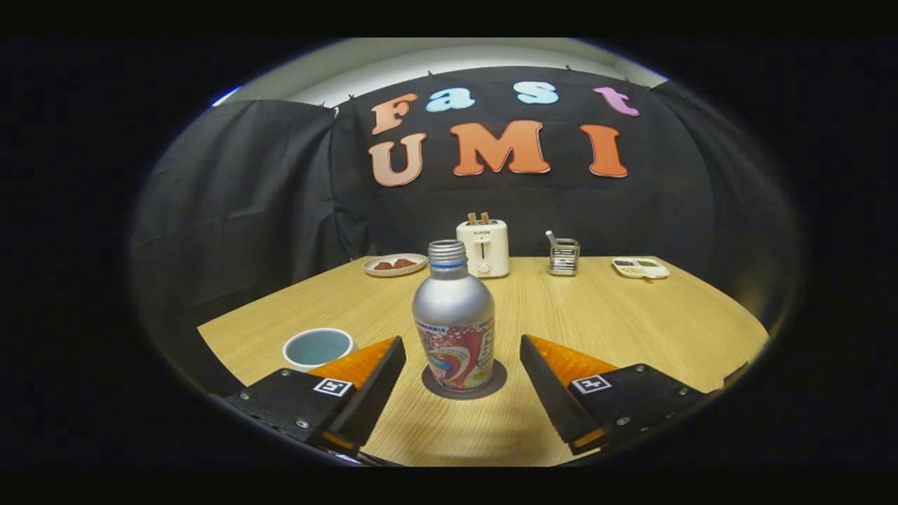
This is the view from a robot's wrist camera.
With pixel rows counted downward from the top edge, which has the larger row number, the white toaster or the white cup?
the white cup
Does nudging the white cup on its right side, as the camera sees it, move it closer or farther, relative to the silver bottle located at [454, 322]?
farther
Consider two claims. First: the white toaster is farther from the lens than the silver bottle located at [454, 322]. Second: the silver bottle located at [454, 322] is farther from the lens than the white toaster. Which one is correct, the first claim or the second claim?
the first claim
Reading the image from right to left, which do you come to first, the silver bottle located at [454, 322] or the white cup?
the silver bottle
